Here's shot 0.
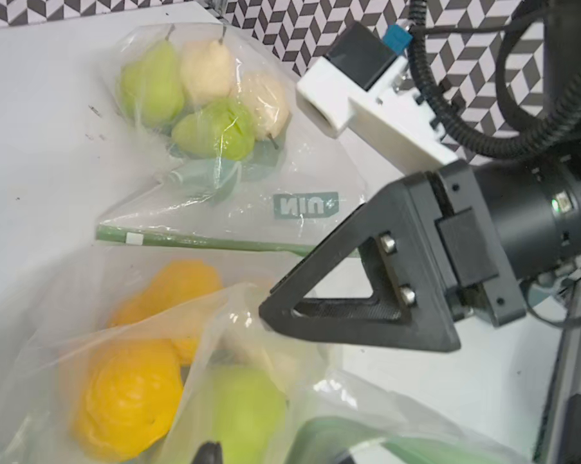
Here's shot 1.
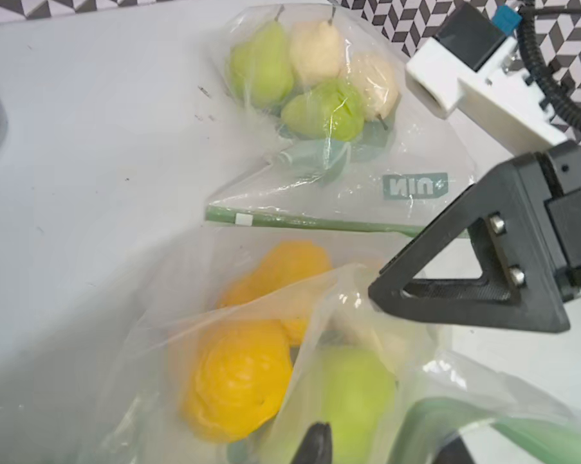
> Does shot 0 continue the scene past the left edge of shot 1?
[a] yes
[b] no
b
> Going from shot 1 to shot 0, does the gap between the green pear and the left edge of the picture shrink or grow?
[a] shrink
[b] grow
a
